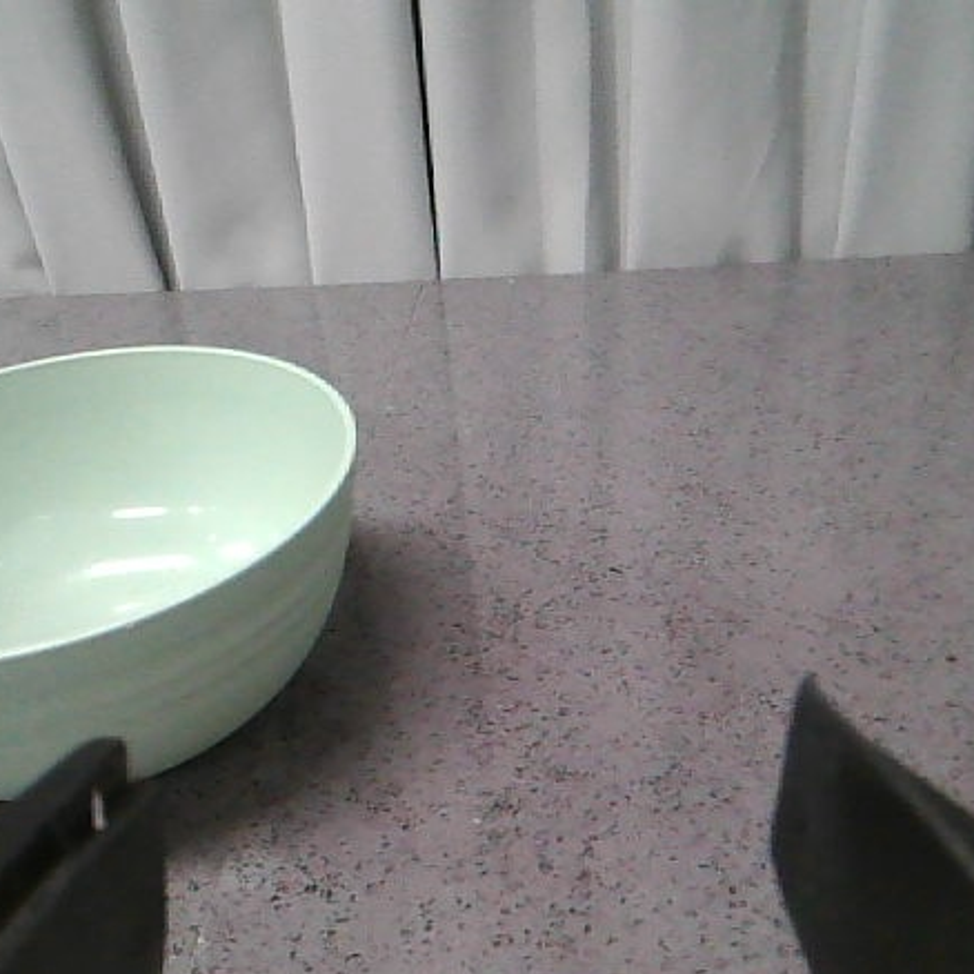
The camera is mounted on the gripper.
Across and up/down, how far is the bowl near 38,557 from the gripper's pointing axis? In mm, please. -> You'd move 166 mm to the left and 102 mm down.
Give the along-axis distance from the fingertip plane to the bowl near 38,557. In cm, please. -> 31 cm more.
